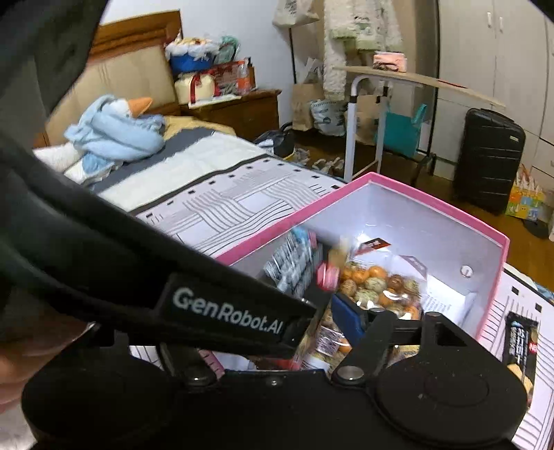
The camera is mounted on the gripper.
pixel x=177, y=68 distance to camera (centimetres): 91.6
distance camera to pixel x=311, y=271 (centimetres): 17.6
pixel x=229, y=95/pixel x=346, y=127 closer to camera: pixel x=229, y=95
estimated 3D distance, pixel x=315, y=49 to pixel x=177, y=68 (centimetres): 97.9
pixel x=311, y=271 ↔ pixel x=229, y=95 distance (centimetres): 109.3
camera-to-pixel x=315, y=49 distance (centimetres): 136.6
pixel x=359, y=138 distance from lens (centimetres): 129.4
